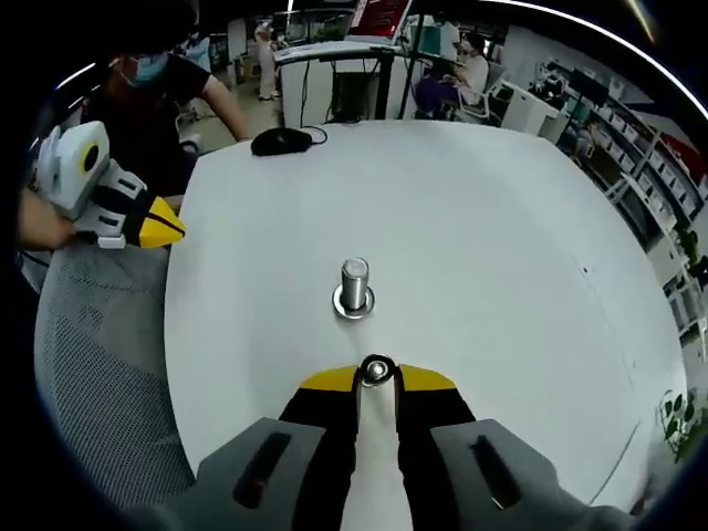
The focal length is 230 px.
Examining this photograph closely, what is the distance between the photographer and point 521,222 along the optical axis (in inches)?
11.73

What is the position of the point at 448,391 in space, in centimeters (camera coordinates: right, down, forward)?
(3.3, 5.1, 7.9)

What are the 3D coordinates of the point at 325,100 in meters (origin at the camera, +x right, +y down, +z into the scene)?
(-0.352, -1.420, 1.638)

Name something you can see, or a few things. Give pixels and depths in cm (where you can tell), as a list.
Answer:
- washer [376,371]: 11.9 cm
- ring [353,303]

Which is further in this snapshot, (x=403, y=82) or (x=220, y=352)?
(x=403, y=82)

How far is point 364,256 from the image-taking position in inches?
9.46

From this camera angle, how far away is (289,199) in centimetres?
28.3

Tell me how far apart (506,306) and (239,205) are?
0.35 m

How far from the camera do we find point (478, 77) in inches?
57.39

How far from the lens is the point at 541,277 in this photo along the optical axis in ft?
0.80

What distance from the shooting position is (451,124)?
0.50 metres

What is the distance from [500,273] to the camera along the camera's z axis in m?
0.24

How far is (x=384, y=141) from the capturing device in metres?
0.39

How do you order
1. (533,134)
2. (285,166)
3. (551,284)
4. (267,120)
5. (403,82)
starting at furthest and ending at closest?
(533,134)
(267,120)
(403,82)
(285,166)
(551,284)

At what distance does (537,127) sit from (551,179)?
3.26 m

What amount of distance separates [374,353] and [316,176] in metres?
0.25

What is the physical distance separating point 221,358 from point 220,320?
0.04 metres

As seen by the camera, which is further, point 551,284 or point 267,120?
point 267,120
